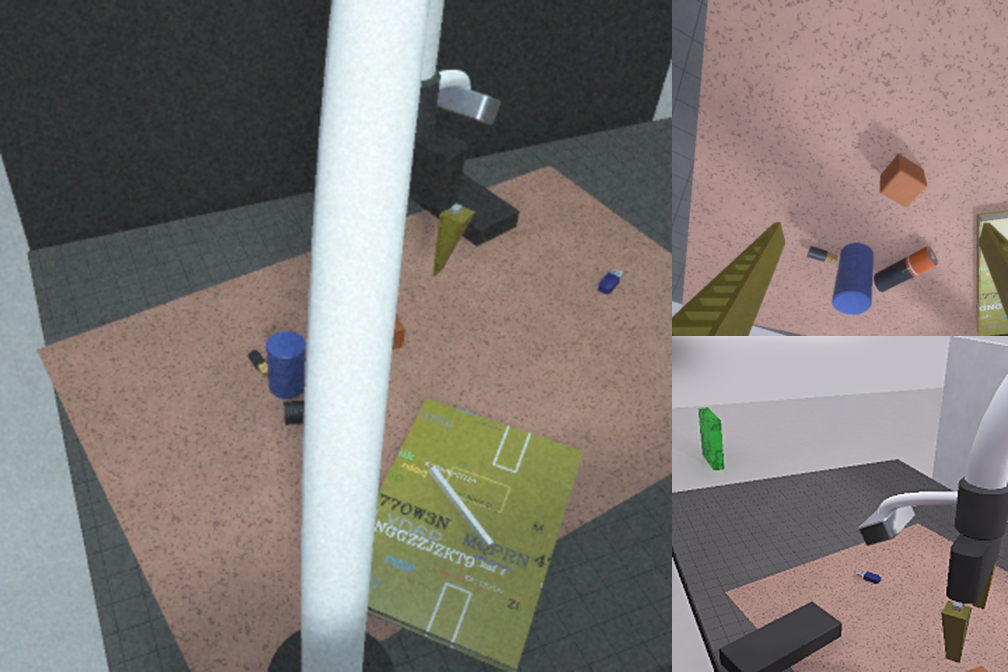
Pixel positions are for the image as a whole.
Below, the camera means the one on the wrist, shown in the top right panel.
How much distance separates the camera from the point at x=900, y=230? (Unit: meters) Digits only.
=> 0.256
From the camera, how far is the cylinder at x=854, y=279? (Unit: meters) Digits only.
=> 0.235
need distance the cylinder at x=854, y=279 to the point at x=778, y=290
(Unit: meters) Digits only.
=> 0.138
